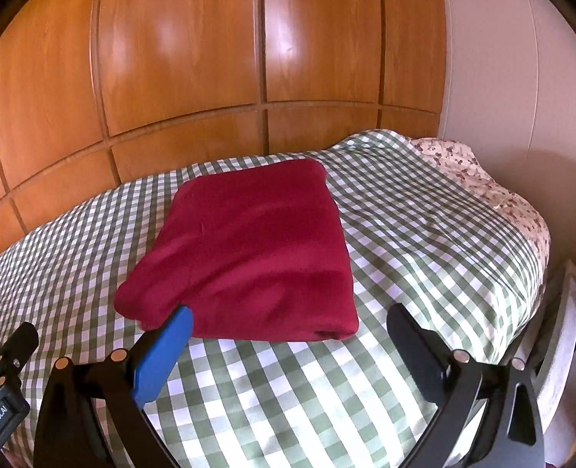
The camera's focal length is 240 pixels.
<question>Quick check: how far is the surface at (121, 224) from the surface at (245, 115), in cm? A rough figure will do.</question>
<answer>35cm</answer>
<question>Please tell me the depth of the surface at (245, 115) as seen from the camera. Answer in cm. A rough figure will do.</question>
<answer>49cm</answer>
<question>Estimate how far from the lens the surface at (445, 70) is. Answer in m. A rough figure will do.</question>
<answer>0.55m</answer>
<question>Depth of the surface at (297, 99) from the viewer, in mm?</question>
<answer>511mm</answer>
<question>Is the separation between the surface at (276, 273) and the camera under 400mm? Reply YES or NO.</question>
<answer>YES</answer>
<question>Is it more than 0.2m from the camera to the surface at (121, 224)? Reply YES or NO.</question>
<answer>YES</answer>
